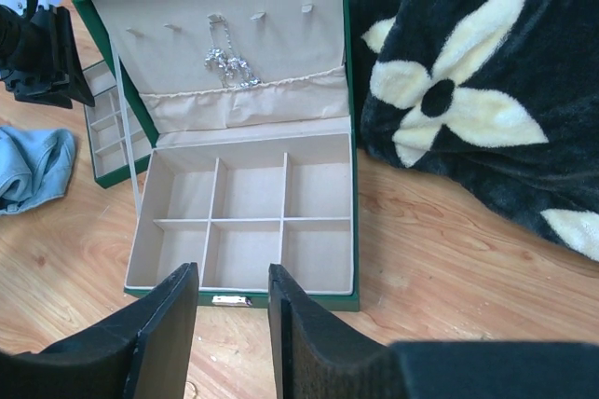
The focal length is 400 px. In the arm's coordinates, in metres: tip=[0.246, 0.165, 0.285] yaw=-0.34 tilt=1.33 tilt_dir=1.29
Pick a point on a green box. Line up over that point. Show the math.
Green box: at (353, 234)
Spot straight below the gripper: (312, 363)
Gap right in the image ≈ 0.050 m
Gap up in the image ≈ 0.098 m
Image right, in the arm's axes = (cos(yaw), sin(yaw)) = (cos(-0.34), sin(-0.34)) = (0.943, -0.333)
Image up, in the arm's axes = (-sin(yaw), cos(yaw)) = (0.333, 0.943)
Move = gap right × image right + gap up × image up = 0.050 × (0.943, -0.333) + 0.098 × (0.333, 0.943) = (0.080, 0.076) m
Target = tip + move = (0.246, 0.165) + (0.080, 0.076) = (0.326, 0.241) m
Distance to move = √(0.080² + 0.076²) = 0.110 m
Already lined up (within 0.02 m)? 0.110 ≥ 0.02, so no
